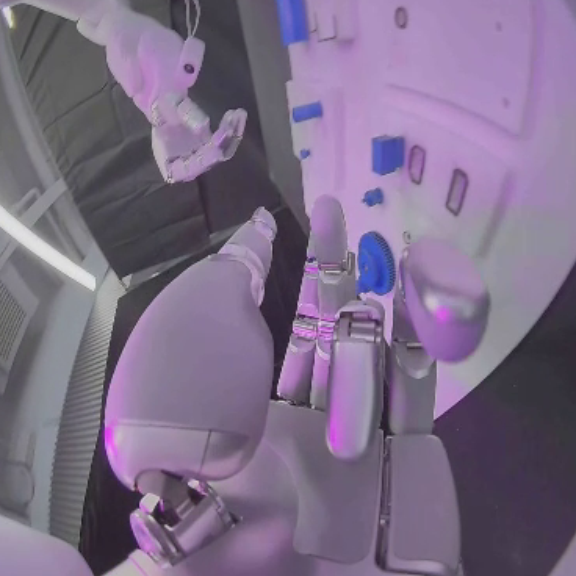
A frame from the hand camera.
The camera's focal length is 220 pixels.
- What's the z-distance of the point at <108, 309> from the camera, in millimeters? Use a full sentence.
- The z-distance from the camera to the point at <108, 309> is 1223 millimeters.
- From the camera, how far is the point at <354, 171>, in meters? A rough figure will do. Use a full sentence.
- The camera sees the point at <354, 171> at a depth of 0.24 meters.
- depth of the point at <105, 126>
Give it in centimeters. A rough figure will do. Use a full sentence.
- From the viewpoint of this photo, the point at <105, 126> is 77 centimeters away.
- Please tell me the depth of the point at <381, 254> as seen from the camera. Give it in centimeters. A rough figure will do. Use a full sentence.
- The z-distance from the camera to the point at <381, 254> is 21 centimeters.
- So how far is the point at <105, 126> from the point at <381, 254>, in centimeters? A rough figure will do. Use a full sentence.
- The point at <105, 126> and the point at <381, 254> are 142 centimeters apart.
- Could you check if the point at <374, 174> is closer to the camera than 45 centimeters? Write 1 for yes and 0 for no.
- 1
